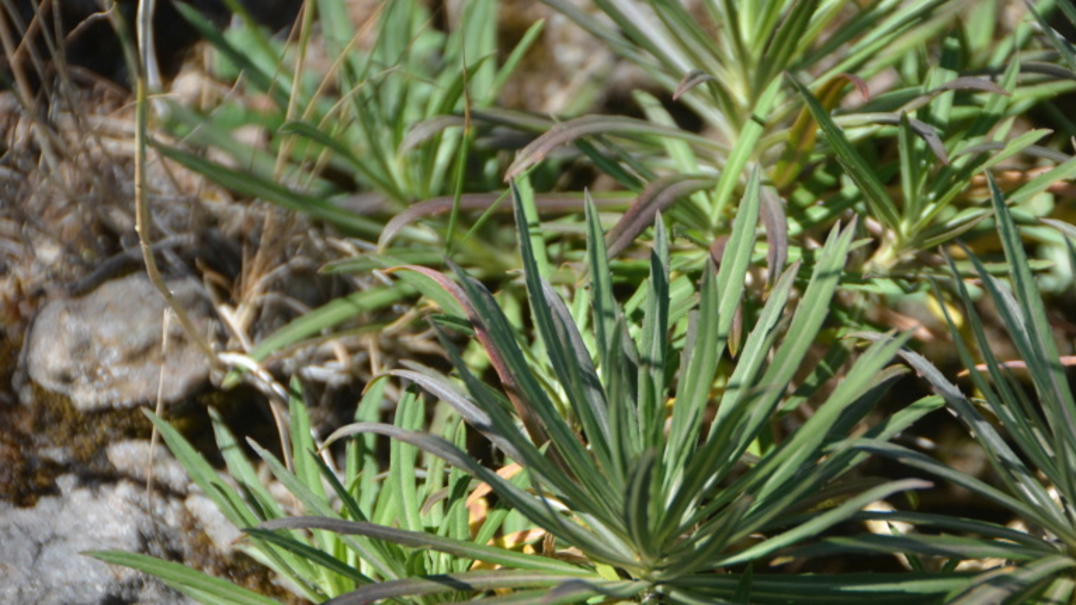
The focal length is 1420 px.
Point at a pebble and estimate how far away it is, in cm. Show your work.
Position in the image: (120, 346)
Edge pixels: (24, 354), (218, 333)
Span in the image = √((218 - 24)² + (354 - 333)²) = 195 px
Real span ≈ 3.5 cm
Depth = focal length × real span / span in the image = 1420 × 3.5 / 195 = 25.5 cm
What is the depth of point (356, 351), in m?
0.264
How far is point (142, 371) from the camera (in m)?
0.255
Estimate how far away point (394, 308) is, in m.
0.265
